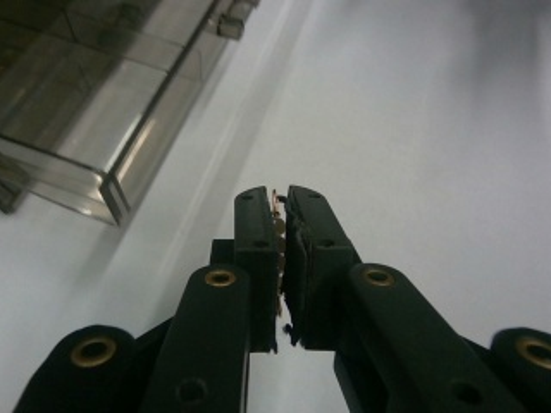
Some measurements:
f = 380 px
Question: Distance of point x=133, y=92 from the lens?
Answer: 20.7 centimeters

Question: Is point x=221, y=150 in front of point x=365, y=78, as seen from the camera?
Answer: yes

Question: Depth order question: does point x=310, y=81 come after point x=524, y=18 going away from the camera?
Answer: no

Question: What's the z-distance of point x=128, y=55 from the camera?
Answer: 21.8 centimeters

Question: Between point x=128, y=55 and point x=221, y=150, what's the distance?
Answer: 8.9 centimeters

